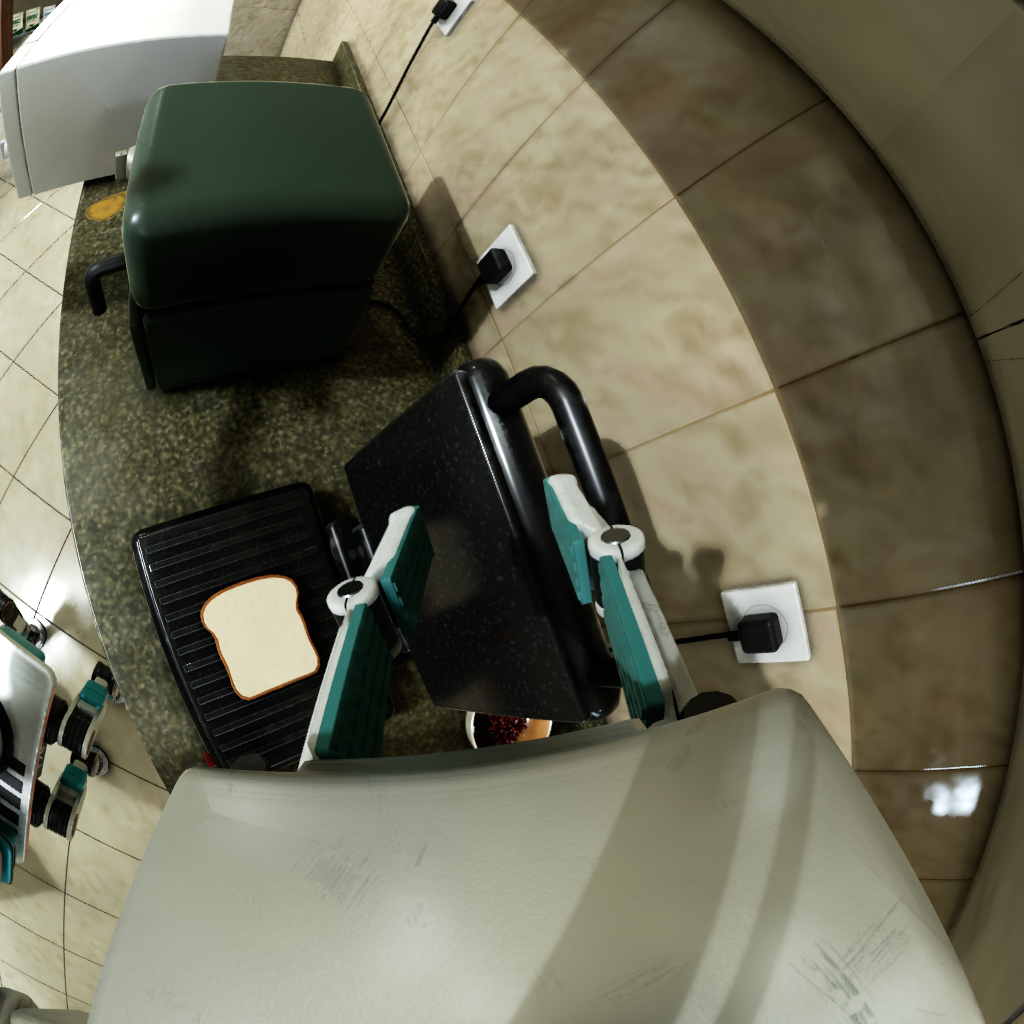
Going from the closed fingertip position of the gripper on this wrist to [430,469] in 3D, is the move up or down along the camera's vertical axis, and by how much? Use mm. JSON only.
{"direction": "up", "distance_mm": 43}

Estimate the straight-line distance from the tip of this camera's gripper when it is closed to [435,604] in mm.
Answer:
233

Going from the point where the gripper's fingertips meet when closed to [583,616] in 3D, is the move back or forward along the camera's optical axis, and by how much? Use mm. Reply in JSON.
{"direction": "forward", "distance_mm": 139}

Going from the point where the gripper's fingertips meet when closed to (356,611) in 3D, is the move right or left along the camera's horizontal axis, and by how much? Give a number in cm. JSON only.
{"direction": "left", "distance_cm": 3.4}

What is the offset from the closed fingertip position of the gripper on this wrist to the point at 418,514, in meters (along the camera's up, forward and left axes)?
(0.009, 0.008, 0.029)

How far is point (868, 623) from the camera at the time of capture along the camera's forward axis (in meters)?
0.296

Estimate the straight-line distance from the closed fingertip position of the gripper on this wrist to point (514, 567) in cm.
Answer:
14.1

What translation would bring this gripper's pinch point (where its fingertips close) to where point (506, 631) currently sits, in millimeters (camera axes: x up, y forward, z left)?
(-82, 159, -5)

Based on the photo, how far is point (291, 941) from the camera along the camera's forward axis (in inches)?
1.05

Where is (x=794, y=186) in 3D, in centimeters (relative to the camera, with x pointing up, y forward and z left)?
(26.4, 23.9, -22.9)

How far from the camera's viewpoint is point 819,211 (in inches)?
9.20

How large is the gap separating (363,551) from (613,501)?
299 mm

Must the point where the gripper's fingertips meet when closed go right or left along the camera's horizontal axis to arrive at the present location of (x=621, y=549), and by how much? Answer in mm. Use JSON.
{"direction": "right", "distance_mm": 40}

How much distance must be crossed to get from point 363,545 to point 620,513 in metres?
0.297

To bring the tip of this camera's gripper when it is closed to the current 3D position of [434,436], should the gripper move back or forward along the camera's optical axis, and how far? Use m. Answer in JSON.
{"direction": "forward", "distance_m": 0.161}

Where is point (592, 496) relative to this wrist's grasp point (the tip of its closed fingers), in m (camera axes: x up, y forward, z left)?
(0.019, 0.090, -0.058)

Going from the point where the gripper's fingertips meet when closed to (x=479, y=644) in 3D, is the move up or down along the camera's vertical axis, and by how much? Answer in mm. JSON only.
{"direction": "down", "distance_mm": 101}

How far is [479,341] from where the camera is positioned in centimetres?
59.8

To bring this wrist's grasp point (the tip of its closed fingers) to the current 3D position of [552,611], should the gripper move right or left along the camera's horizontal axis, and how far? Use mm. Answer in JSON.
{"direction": "right", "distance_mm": 38}

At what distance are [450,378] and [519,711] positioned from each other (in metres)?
0.270
